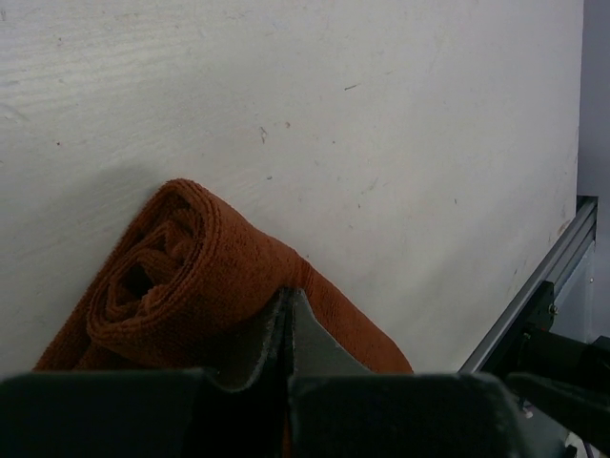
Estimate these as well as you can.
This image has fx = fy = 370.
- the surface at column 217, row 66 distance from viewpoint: 15.1 centimeters.
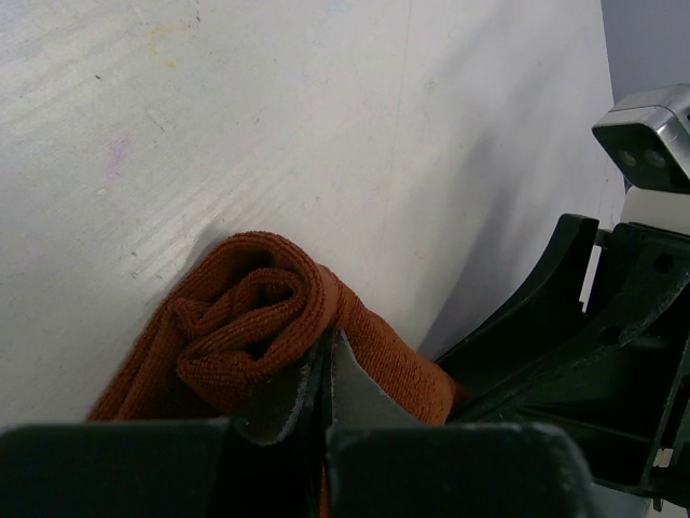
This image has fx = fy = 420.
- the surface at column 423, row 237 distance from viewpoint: 21.1 centimeters.
